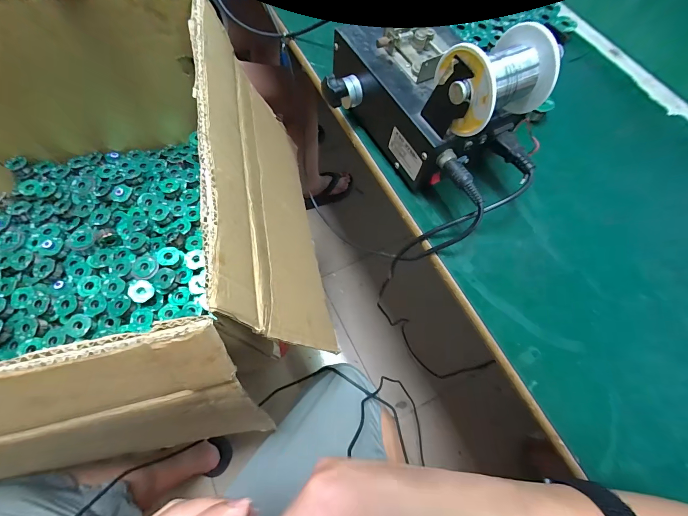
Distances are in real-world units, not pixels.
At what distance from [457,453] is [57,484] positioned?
90.1 cm

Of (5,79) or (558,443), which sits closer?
(558,443)

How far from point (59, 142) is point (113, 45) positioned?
23.6 centimetres

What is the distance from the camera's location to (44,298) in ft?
1.508

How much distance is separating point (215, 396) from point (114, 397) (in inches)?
3.09

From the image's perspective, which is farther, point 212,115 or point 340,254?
point 340,254

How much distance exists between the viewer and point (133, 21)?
444 mm

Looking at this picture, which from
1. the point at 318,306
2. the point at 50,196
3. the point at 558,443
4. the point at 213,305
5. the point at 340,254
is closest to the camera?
the point at 213,305

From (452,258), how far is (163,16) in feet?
1.613

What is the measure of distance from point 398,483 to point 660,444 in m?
0.249

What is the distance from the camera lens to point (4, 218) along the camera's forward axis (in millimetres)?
510

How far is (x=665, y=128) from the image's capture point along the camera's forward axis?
0.402 m

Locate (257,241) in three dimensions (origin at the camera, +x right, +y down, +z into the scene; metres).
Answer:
(-0.094, -0.018, 0.342)

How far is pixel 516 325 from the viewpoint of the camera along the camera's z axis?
0.291 m

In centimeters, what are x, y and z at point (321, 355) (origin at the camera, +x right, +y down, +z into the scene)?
(-7.3, 31.7, 102.1)

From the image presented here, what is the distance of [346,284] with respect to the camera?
112.5 cm

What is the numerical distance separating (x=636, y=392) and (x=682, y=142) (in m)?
0.338

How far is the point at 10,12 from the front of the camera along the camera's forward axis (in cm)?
39.2

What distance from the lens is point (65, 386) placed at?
0.778ft

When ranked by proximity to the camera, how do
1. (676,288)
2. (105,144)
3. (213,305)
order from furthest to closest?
1. (105,144)
2. (676,288)
3. (213,305)

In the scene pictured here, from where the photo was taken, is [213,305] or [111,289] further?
[111,289]

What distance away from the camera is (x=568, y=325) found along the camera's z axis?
291mm

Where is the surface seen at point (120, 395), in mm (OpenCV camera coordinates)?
(-183, 113, 258)
